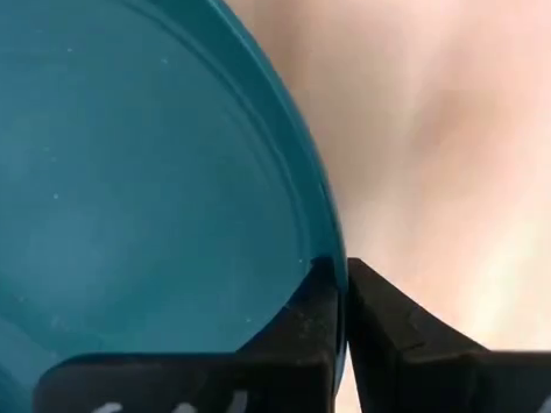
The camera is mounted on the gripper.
Work out how far the spot at pixel x=454, y=262 is from the camera's viewpoint. (Unit: centimeters)
Answer:
13.1
Who is nearer to the camera, the spot at pixel x=380, y=374 or the spot at pixel x=367, y=239?
Answer:
spot at pixel x=380, y=374
Determine whether the spot at pixel x=385, y=356 is positioned at a distance of less than 8.8 cm from the camera.
Answer:
Yes
Need depth of the spot at pixel x=517, y=146 from the camera. (Unit: centimeters)
Answer:
11.0
What's the camera depth reading for the spot at pixel x=521, y=236, in centimeters?
Answer:
12.2
How far is the spot at pixel x=506, y=303 from me, looking through this camera, in centimeters?
Answer:
13.4
Measure how far the spot at pixel x=380, y=374 and the spot at pixel x=517, y=146 are from each other. (Unit: centimeters)
Answer:
8.6
